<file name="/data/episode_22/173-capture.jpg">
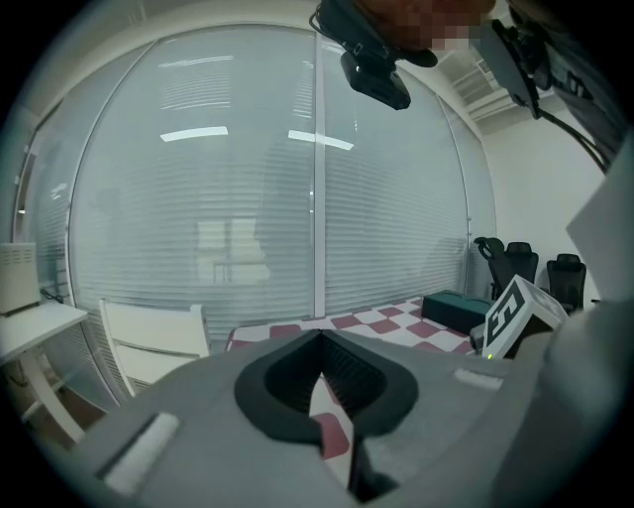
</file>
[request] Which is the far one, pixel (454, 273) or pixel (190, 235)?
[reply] The farther one is pixel (454, 273).
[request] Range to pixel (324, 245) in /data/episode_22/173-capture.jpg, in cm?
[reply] That's 45.2 centimetres.
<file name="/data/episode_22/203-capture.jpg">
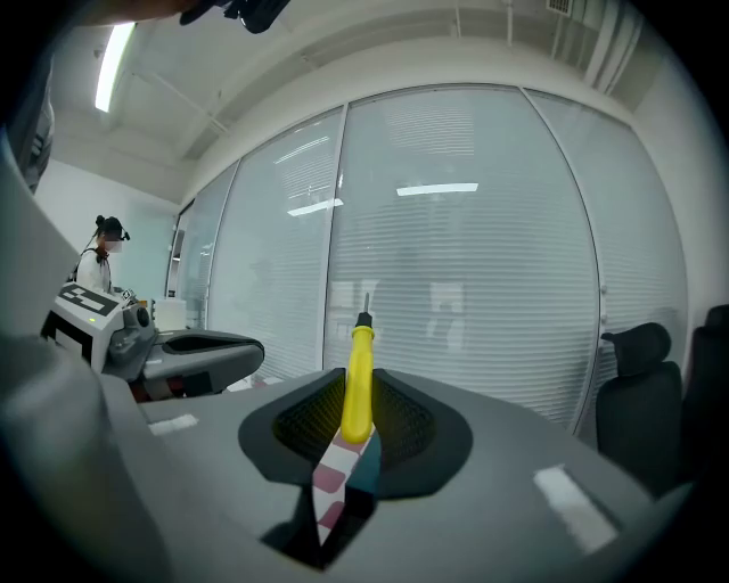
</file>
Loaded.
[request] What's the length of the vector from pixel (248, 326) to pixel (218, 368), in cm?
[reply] approx 92.1 centimetres
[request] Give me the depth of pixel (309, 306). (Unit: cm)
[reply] Somewhere near 70.0 centimetres.
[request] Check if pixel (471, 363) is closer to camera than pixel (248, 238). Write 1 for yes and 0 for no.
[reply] 1
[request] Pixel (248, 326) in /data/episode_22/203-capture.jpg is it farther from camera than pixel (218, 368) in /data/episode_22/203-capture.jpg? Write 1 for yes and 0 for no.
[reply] 1
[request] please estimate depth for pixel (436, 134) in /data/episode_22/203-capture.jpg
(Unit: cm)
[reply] The camera is 57.5 centimetres from pixel (436, 134) in /data/episode_22/203-capture.jpg.
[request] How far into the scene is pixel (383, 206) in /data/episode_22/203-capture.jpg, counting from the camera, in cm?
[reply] 63.4 centimetres, roughly.
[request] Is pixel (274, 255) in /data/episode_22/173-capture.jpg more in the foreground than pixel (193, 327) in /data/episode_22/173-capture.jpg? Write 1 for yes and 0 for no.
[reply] 0
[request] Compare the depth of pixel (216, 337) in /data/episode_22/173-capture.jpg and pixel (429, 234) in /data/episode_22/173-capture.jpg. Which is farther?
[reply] Probably pixel (429, 234) in /data/episode_22/173-capture.jpg.
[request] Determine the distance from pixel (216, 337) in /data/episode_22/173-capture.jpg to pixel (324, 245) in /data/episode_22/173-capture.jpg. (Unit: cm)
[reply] ~44.3 centimetres
